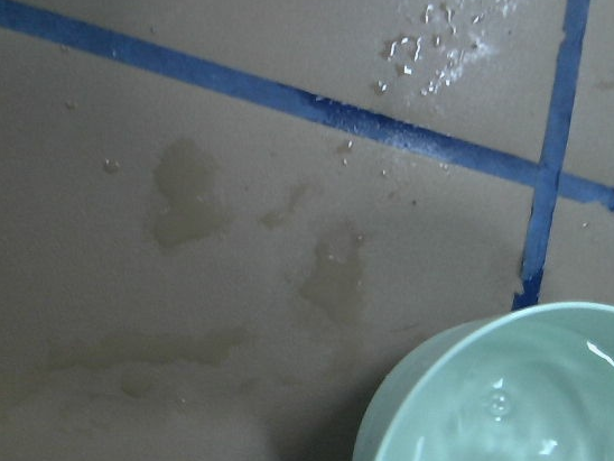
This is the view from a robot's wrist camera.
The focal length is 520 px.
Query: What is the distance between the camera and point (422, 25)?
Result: Approx. 19.6cm.
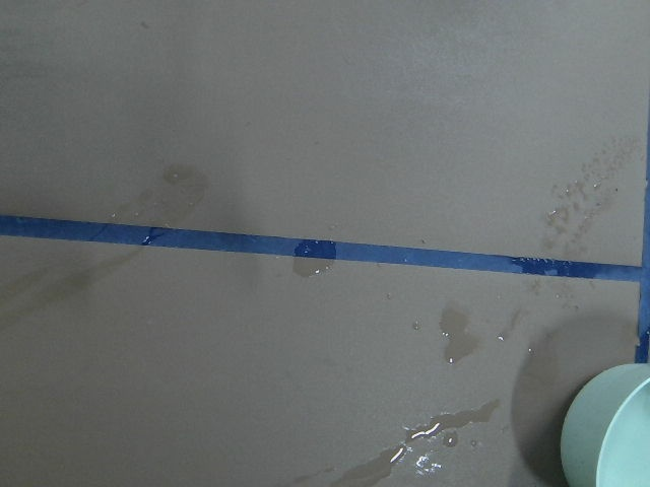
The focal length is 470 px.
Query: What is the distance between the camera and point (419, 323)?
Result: Approx. 27.2cm.
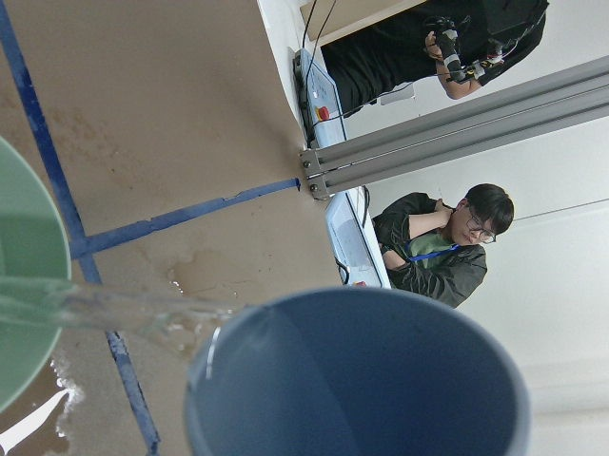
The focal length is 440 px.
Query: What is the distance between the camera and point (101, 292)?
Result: Approx. 24.5cm.
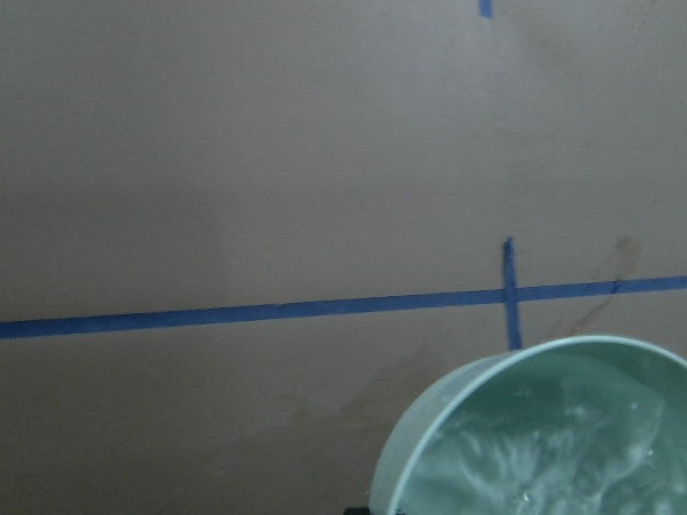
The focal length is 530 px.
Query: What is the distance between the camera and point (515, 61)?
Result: Approx. 39.7cm.
